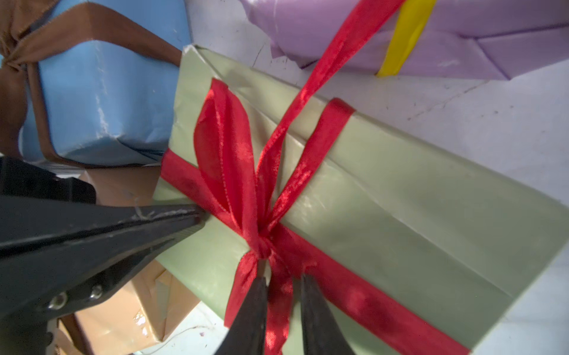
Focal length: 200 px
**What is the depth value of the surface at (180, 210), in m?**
0.103m

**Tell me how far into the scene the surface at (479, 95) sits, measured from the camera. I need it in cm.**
12.1cm

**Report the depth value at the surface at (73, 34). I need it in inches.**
4.4in

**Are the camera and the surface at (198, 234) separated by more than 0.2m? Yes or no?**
no

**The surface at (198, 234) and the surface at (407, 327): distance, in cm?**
10.8cm

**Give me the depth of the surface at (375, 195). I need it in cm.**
8.2cm

